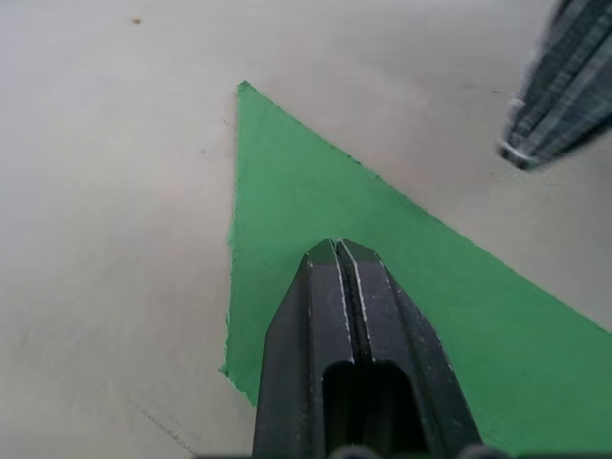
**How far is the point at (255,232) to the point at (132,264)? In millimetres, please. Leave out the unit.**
39

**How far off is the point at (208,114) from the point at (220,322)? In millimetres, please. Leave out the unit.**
79

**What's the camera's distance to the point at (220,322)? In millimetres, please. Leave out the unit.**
98

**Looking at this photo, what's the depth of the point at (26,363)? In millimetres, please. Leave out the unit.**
98

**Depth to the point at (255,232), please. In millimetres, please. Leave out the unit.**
107

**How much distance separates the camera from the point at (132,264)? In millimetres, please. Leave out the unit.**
111

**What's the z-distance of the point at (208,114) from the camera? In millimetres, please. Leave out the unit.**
138

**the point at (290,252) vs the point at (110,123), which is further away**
point at (110,123)

